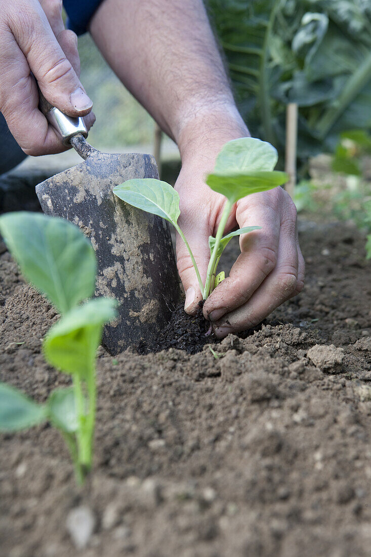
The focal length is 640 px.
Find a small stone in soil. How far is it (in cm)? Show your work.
Pixel: (80, 525)
Edges: (79, 549), (82, 506)
Apparent span = √((82 - 79)² + (549 - 506)²) = 43 px
Physical span ≈ 2.1 cm
Depth = focal length × physical span / apparent span = 640 × 2.1 / 43 = 31.3 cm
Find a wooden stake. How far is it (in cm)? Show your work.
Pixel: (291, 146)
Edges: (291, 102), (291, 198)
Apparent span = 198 - 102 = 96 px
Physical span ≈ 15.0 cm
Depth = focal length × physical span / apparent span = 640 × 15.0 / 96 = 100.0 cm
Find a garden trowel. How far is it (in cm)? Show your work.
Pixel: (116, 235)
Edges: (40, 95), (156, 345)
Apparent span = √((156 - 40)² + (345 - 95)²) = 276 px
Physical span ≈ 21.2 cm
Depth = focal length × physical span / apparent span = 640 × 21.2 / 276 = 49.2 cm
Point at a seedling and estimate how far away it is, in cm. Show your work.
Pixel: (225, 179)
Edges: (164, 217), (277, 159)
Apparent span = √((277 - 164)² + (217 - 159)²) = 127 px
Physical span ≈ 8.7 cm
Depth = focal length × physical span / apparent span = 640 × 8.7 / 127 = 43.8 cm
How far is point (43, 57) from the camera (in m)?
0.508
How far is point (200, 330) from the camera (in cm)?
49.0
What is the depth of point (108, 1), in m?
0.736
